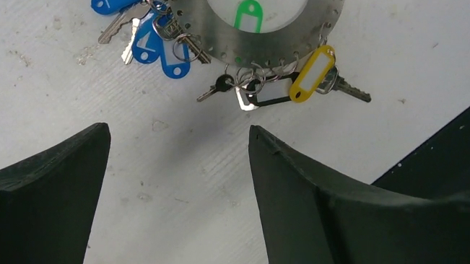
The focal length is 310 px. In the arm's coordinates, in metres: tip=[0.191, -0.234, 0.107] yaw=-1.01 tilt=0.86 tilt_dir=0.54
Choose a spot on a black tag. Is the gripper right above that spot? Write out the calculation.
Black tag: at (267, 93)
Going straight down, the gripper lands at: (180, 113)
Gap right in the image ~ 0.068 m
Gap up in the image ~ 0.015 m
Image right, in the arm's axes = (cos(yaw), sin(yaw)) = (cos(-1.01), sin(-1.01)) = (0.532, -0.847)
Image up, in the arm's axes = (-sin(yaw), cos(yaw)) = (0.847, 0.532)
Move = gap right * image right + gap up * image up = 0.068 * (0.532, -0.847) + 0.015 * (0.847, 0.532) = (0.049, -0.050) m
New position = tip + move = (0.191, -0.234) + (0.049, -0.050) = (0.240, -0.284) m
Length of the move = sqrt(0.049**2 + (-0.050)**2) = 0.070 m
Lined up (within 0.02 m)? 0.070 >= 0.02, so no
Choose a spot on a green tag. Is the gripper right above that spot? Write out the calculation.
Green tag: at (249, 15)
Going straight down, the gripper lands at: (180, 113)
Gap right in the image ~ 0.052 m
Gap up in the image ~ 0.076 m
Image right, in the arm's axes = (cos(yaw), sin(yaw)) = (cos(-1.01), sin(-1.01)) = (0.532, -0.847)
Image up, in the arm's axes = (-sin(yaw), cos(yaw)) = (0.847, 0.532)
Move = gap right * image right + gap up * image up = 0.052 * (0.532, -0.847) + 0.076 * (0.847, 0.532) = (0.092, -0.004) m
New position = tip + move = (0.191, -0.234) + (0.092, -0.004) = (0.283, -0.238) m
Length of the move = sqrt(0.092**2 + (-0.004)**2) = 0.092 m
Lined up (within 0.02 m)? 0.092 >= 0.02, so no
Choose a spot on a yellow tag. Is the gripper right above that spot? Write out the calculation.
Yellow tag: at (312, 73)
Going straight down, the gripper lands at: (180, 113)
Gap right in the image ~ 0.099 m
Gap up in the image ~ 0.031 m
Image right, in the arm's axes = (cos(yaw), sin(yaw)) = (cos(-1.01), sin(-1.01)) = (0.532, -0.847)
Image up, in the arm's axes = (-sin(yaw), cos(yaw)) = (0.847, 0.532)
Move = gap right * image right + gap up * image up = 0.099 * (0.532, -0.847) + 0.031 * (0.847, 0.532) = (0.079, -0.067) m
New position = tip + move = (0.191, -0.234) + (0.079, -0.067) = (0.270, -0.301) m
Length of the move = sqrt(0.079**2 + (-0.067)**2) = 0.104 m
Lined up (within 0.02 m)? 0.104 >= 0.02, so no
